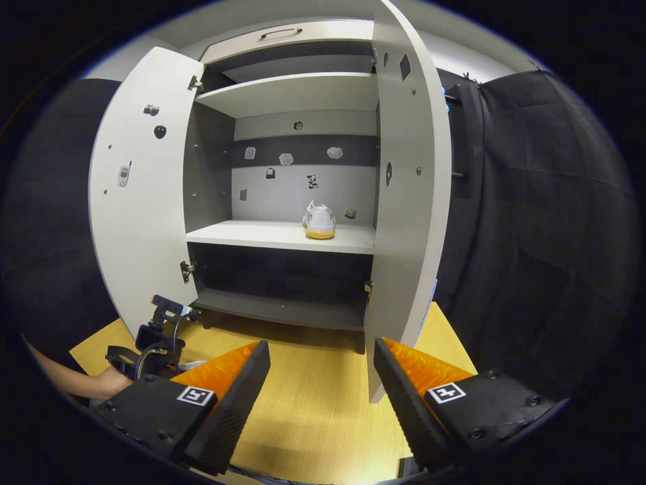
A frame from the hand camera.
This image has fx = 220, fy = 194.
<question>Pixel <276, 240> is less than 200 mm from camera, true? (Y/N)</question>
<answer>N</answer>
<question>Distance from camera to pixel <240, 337>: does it exceed 200 mm? (Y/N)</question>
<answer>Y</answer>
<question>What is the distance between the camera and pixel <278, 88> (millimeters)? Roughly is fine.</question>
<answer>The depth is 408 mm.</answer>
